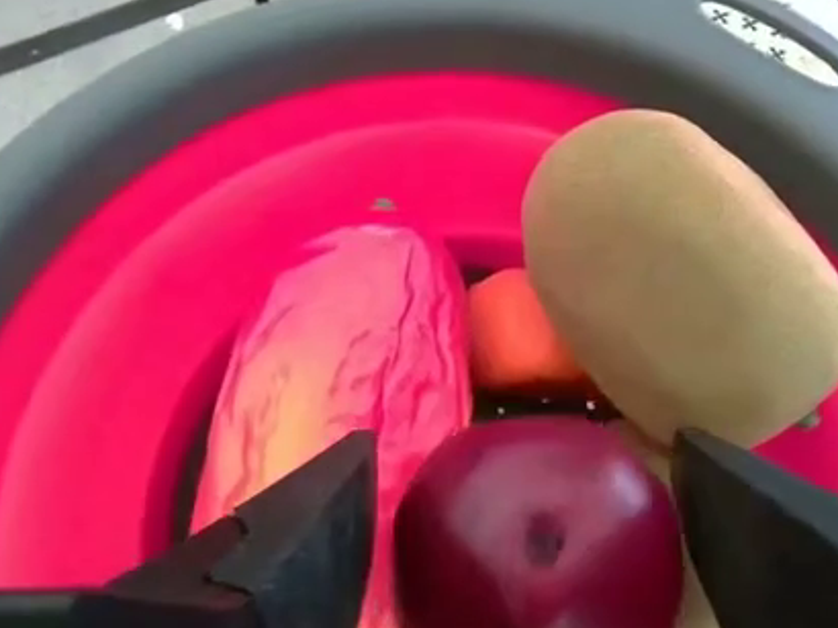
If a scanner moves across this frame left to right, which of the dark red round fruit near <540, 553> or the brownish-green oval fruit near <689, 287> gets scanned earlier? The dark red round fruit
After rotating the photo 90 degrees clockwise, is the dark red round fruit near <540, 553> lower or higher than the brownish-green oval fruit near <689, 287>? Higher
